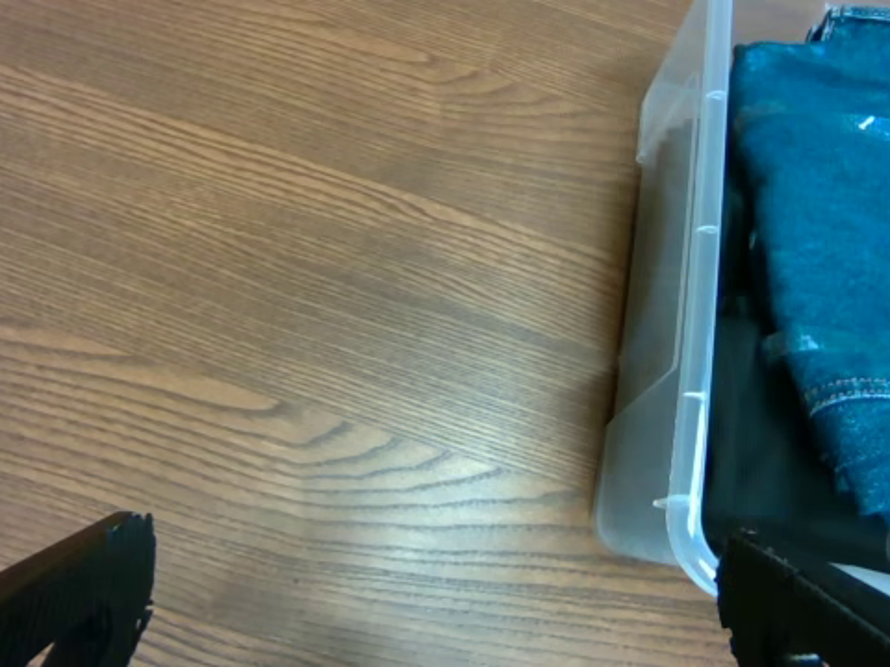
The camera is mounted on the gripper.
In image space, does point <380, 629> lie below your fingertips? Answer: Yes
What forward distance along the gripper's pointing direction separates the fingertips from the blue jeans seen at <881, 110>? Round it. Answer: 12 in
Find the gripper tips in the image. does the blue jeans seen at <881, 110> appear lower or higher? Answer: Higher
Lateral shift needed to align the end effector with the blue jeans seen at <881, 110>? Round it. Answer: Right by 10 in
